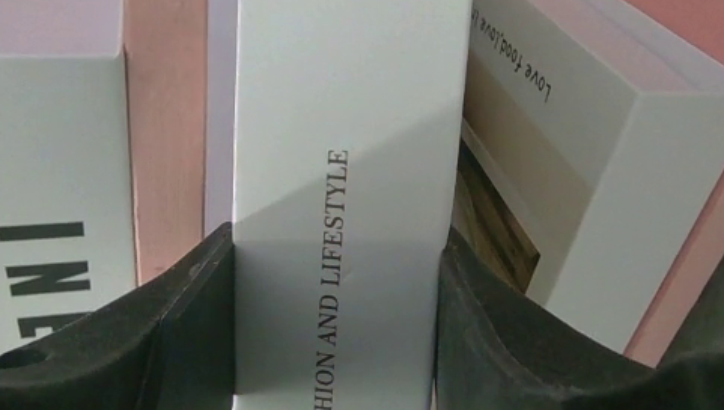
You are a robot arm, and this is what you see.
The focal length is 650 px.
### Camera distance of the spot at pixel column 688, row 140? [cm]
17.9 centimeters

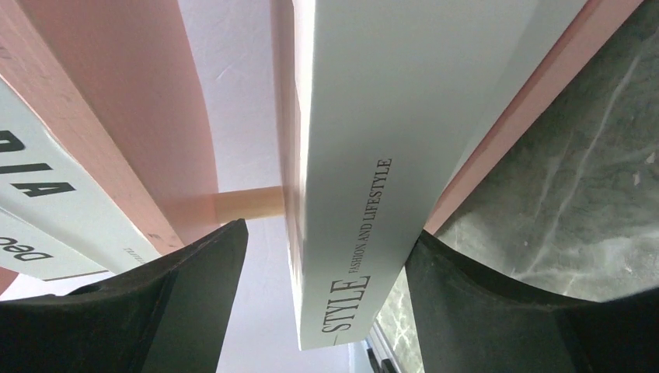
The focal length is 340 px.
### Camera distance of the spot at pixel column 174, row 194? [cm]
17.7 centimeters

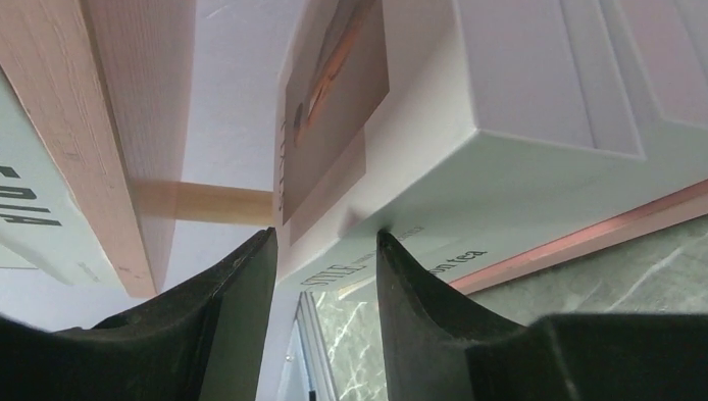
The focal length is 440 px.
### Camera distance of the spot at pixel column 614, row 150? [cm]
9.7 centimeters

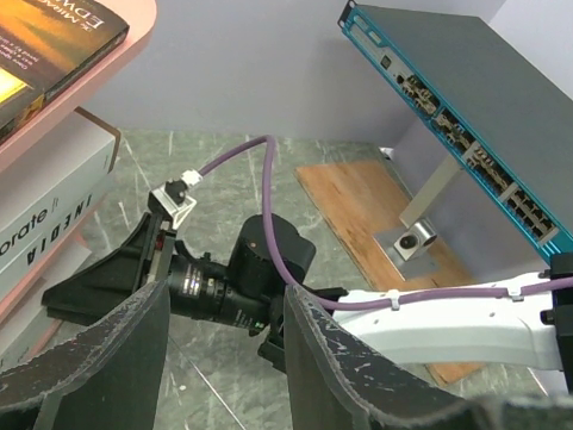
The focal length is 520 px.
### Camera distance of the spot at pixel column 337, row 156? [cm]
104.3 centimeters

